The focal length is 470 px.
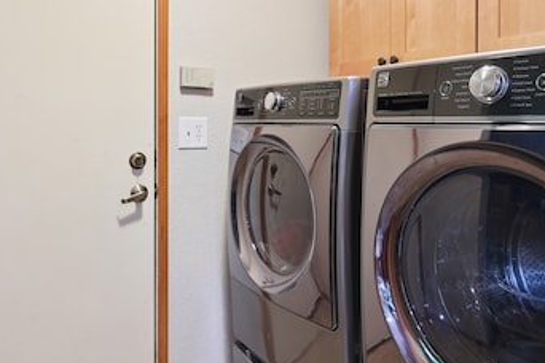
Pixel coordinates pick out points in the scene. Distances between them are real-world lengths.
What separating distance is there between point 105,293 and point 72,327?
14 centimetres

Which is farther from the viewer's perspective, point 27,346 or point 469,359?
point 27,346

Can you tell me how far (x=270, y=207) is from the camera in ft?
5.49

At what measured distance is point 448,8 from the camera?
59.7 inches

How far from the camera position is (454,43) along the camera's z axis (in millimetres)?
1508

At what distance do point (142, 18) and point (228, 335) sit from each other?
1.32 metres

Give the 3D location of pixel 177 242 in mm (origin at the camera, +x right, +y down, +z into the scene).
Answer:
(-366, 230, 1888)

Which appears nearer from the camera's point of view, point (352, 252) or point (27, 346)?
point (352, 252)

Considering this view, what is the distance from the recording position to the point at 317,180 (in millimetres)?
1329

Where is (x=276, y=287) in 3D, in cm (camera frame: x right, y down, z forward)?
(2, 33, 155)

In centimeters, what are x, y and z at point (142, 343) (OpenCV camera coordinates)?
(-48, 59, 185)

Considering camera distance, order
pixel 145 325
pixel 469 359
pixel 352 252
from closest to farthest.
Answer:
1. pixel 469 359
2. pixel 352 252
3. pixel 145 325

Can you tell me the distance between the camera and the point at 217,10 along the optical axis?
1.87 metres

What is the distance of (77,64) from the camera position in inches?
63.2

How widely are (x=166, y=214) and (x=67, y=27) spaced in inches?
29.5

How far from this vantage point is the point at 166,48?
176 cm

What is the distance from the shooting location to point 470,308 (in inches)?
40.4

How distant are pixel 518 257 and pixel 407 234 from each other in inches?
9.6

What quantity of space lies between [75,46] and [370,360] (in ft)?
4.40

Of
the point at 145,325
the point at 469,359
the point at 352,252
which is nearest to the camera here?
the point at 469,359

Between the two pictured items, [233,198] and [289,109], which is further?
[233,198]

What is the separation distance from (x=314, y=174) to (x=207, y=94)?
2.46 feet

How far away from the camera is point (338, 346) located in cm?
132
